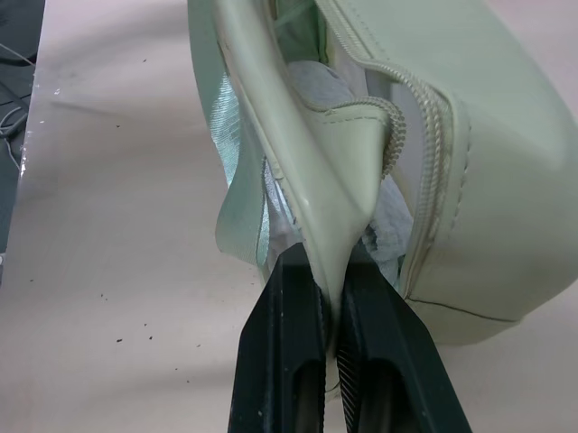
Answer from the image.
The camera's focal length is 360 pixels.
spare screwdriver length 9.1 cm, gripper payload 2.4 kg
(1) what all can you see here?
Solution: A pale green zippered bag with some light-colored contents, a black gripper, a pale tabletop with dark specks, and some cables off to the left.
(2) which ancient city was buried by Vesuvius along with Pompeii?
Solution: Herculaneum
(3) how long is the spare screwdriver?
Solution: 9.1 cm
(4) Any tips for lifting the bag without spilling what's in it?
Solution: Keep it level and the opening facing up, since it's unzipped and has things inside.
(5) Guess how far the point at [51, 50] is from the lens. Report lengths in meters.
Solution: 0.356
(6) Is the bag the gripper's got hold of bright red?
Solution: No, it's a pale green bag.
